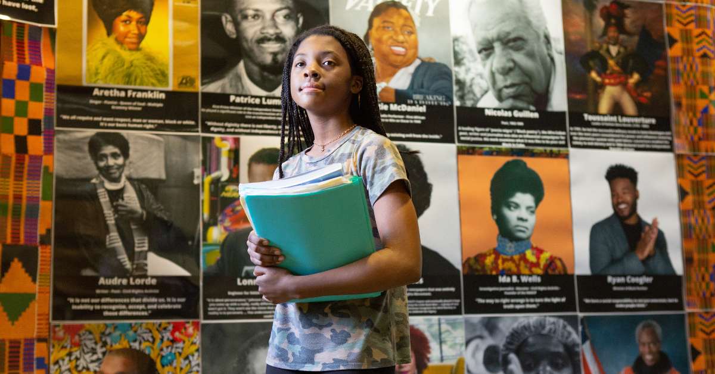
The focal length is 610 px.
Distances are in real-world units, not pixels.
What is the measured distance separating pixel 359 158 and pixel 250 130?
1419mm

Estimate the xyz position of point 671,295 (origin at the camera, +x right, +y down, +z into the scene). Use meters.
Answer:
(1.54, 0.53, 2.97)

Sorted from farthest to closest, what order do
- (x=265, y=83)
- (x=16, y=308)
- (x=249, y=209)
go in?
1. (x=265, y=83)
2. (x=16, y=308)
3. (x=249, y=209)

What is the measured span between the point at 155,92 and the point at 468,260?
153 cm

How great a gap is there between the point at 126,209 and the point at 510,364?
5.84 ft

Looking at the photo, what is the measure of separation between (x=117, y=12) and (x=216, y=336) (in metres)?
1.38

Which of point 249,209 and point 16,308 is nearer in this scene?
point 249,209

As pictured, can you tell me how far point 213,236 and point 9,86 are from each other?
937 mm

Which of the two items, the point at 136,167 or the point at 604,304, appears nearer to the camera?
the point at 136,167

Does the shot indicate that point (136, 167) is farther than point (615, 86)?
No

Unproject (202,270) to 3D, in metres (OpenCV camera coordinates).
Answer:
(-0.62, 0.33, 2.44)

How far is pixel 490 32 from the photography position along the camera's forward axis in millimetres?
2906

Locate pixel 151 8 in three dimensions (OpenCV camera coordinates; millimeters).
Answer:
(-858, -746, 2523)

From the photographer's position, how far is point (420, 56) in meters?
2.80

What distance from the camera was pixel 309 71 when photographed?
1320mm

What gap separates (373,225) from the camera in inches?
49.4

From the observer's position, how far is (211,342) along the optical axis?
7.89 ft

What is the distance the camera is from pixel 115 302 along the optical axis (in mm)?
2314

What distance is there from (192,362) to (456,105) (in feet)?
5.25

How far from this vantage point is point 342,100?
53.5 inches

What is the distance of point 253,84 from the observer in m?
2.61

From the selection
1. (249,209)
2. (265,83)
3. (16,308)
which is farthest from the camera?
(265,83)

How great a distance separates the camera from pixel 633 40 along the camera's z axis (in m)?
3.10
